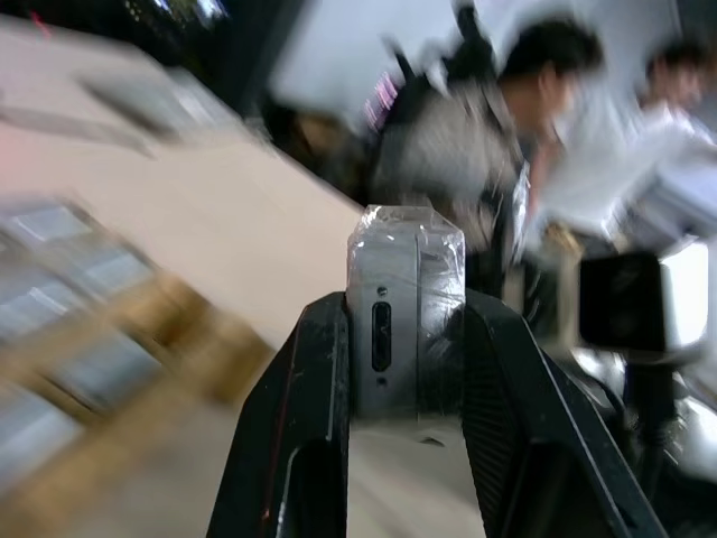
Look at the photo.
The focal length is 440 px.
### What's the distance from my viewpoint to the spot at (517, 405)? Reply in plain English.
In this image, the depth of the spot at (517, 405) is roughly 6 cm.

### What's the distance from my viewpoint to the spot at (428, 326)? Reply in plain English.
In this image, the depth of the spot at (428, 326) is roughly 8 cm.

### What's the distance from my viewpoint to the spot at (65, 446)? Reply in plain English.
In this image, the depth of the spot at (65, 446) is roughly 16 cm.

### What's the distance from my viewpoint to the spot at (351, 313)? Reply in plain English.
In this image, the depth of the spot at (351, 313) is roughly 9 cm.

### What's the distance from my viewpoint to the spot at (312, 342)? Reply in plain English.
In this image, the depth of the spot at (312, 342) is roughly 7 cm.

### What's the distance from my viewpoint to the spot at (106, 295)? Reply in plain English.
In this image, the depth of the spot at (106, 295) is roughly 22 cm.

